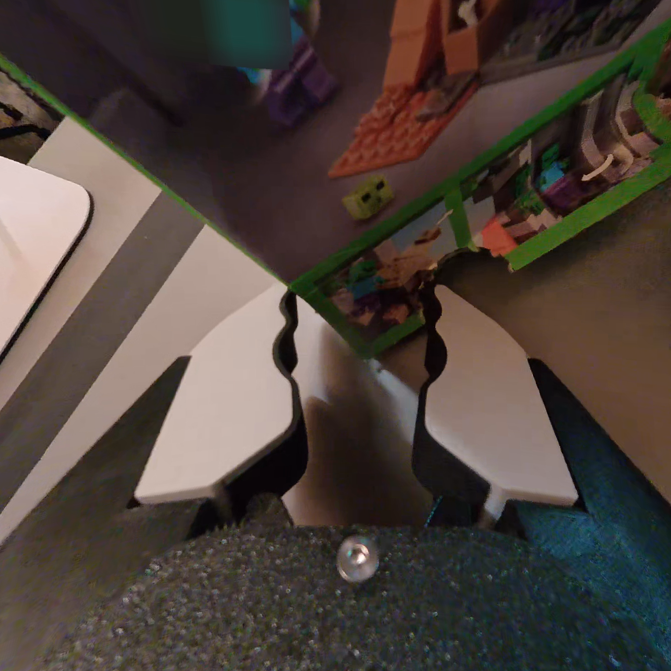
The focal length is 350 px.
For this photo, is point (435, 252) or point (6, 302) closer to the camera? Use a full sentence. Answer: Of point (435, 252) and point (6, 302), the one in front from the camera's view is point (435, 252).
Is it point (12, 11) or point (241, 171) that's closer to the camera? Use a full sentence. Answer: The nearer to the camera, of point (12, 11) and point (241, 171), is point (12, 11).
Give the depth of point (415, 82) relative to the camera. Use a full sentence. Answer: The distance between the lens and point (415, 82) is 68 millimeters.
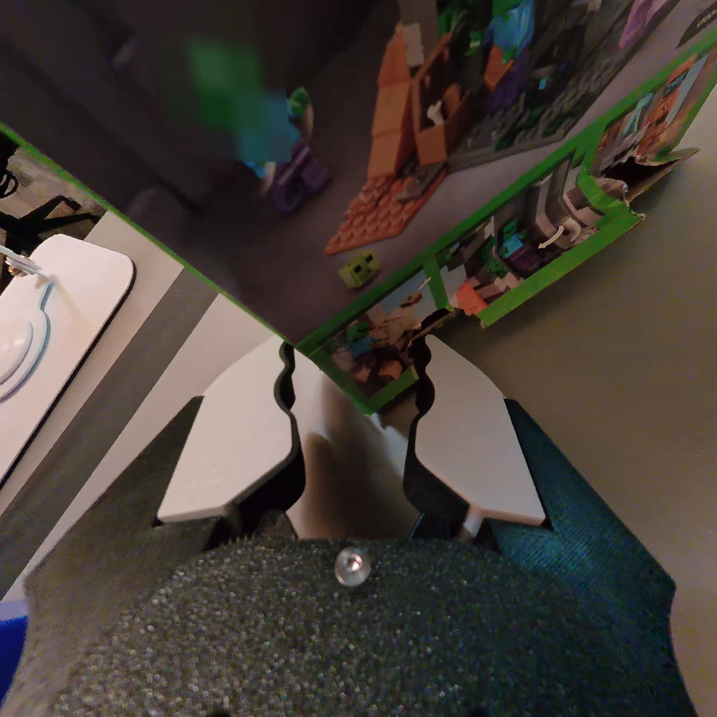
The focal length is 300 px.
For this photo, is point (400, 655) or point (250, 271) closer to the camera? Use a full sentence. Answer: Of point (400, 655) and point (250, 271), the one in front from the camera's view is point (400, 655).
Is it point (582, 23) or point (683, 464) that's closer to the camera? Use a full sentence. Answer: The nearer to the camera, of point (582, 23) and point (683, 464), is point (582, 23).
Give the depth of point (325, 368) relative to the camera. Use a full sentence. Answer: The distance between the lens and point (325, 368) is 116 millimeters.
